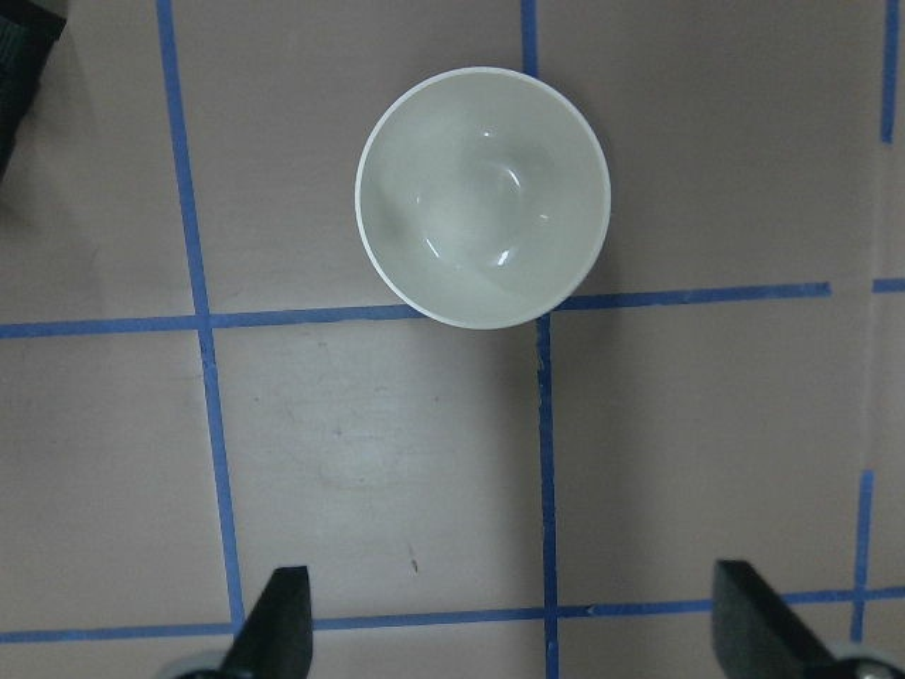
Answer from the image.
From the image, the width of the bowl is estimated at 15.0 cm.
The camera is separated from the bowl by 45.6 cm.
